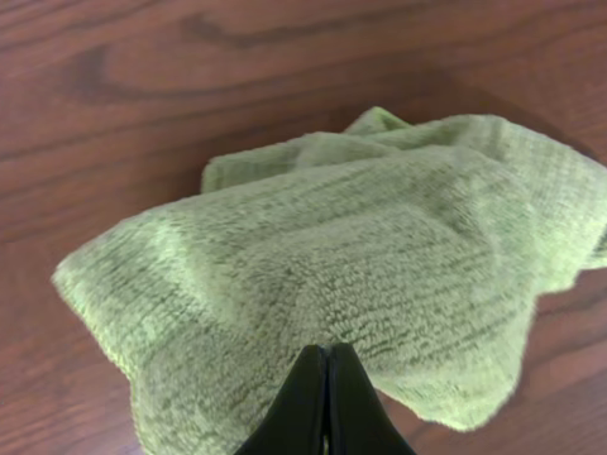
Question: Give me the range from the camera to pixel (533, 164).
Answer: I'd estimate 8 in.

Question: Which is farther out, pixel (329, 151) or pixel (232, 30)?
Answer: My answer is pixel (232, 30).

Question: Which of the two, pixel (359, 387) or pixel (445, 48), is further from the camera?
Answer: Pixel (445, 48), it's more distant.

